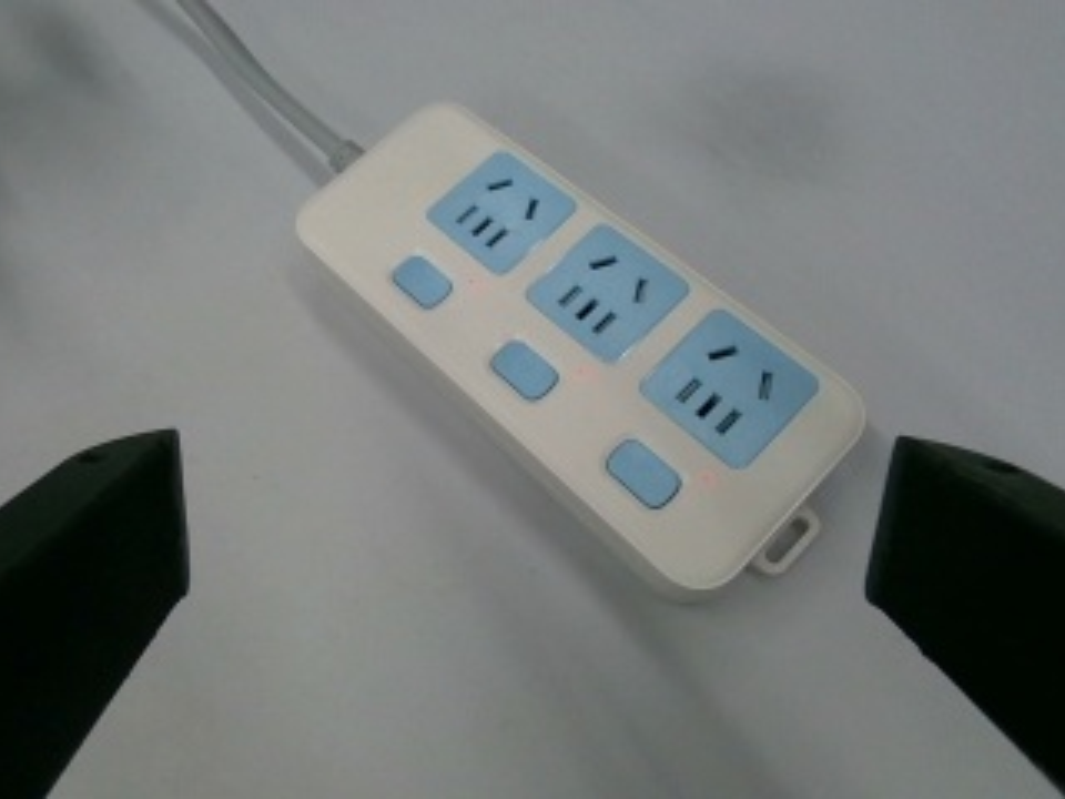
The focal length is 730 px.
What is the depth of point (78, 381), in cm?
25.1
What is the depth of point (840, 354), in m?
0.22
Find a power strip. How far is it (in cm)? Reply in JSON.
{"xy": [680, 424], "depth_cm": 18.6}
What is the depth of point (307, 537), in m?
0.22
